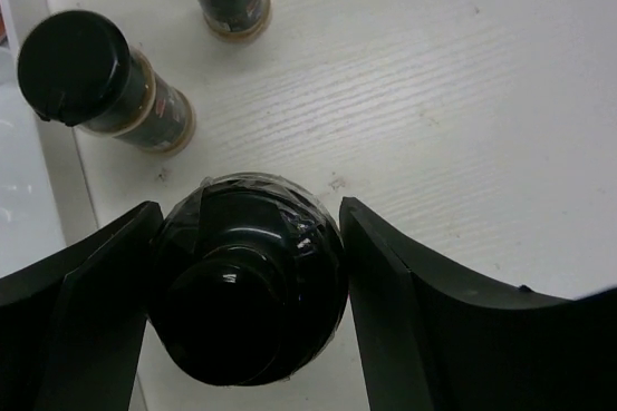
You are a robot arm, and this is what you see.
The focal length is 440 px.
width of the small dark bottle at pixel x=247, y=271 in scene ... 5.0 centimeters.
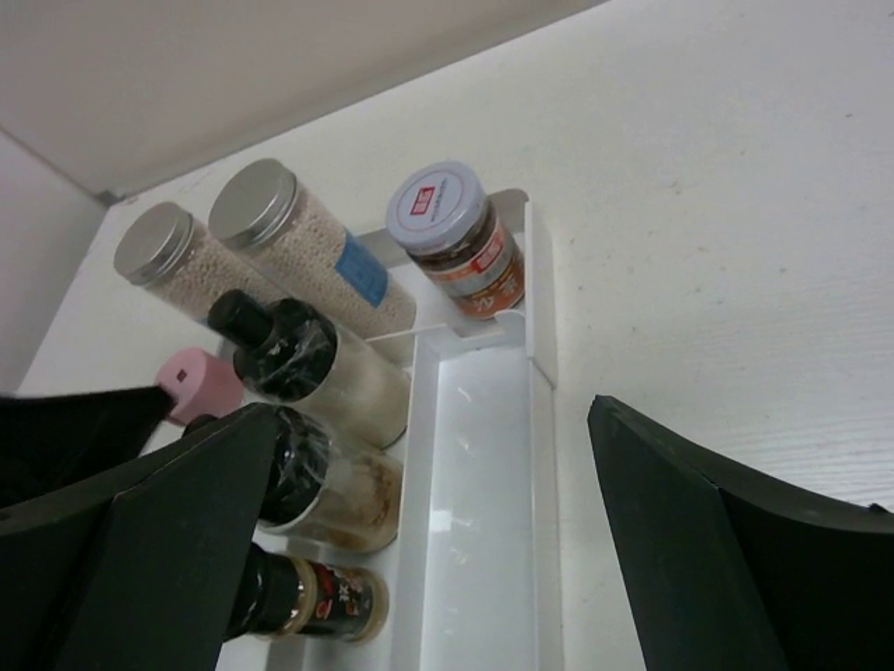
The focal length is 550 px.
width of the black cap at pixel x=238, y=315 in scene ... 3.2 centimeters.
